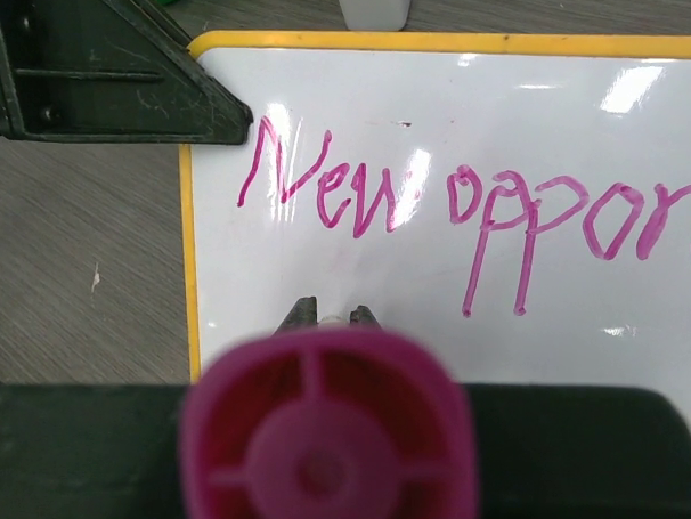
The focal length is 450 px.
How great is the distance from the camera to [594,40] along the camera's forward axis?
12.5cm

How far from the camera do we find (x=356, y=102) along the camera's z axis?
15.7cm

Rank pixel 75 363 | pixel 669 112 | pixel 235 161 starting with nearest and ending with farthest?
pixel 669 112 < pixel 235 161 < pixel 75 363

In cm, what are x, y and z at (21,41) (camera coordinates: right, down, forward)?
(-11.2, -7.5, 15.1)

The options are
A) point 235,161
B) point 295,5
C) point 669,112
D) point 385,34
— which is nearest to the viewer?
point 669,112

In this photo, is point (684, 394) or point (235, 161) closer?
point (684, 394)

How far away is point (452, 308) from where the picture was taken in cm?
16.3

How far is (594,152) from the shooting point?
0.133m

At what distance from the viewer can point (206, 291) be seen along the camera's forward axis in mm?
203

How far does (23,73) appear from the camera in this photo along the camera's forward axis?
0.499 ft

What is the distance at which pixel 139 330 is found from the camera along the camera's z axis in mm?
306

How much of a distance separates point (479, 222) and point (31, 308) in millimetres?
347

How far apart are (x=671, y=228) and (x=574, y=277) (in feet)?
0.098

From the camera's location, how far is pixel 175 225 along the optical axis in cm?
32.8

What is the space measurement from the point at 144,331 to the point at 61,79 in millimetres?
187

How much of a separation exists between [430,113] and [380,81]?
2.1cm

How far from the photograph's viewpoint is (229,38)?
0.166 m

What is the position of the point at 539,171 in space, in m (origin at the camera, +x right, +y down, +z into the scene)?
(0.061, -0.028, 0.140)

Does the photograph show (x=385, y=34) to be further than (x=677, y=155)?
Yes

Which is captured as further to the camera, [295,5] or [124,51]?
[295,5]

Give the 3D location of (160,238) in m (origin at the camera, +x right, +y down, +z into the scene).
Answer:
(-0.137, -0.015, 0.327)

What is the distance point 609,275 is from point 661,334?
0.079ft
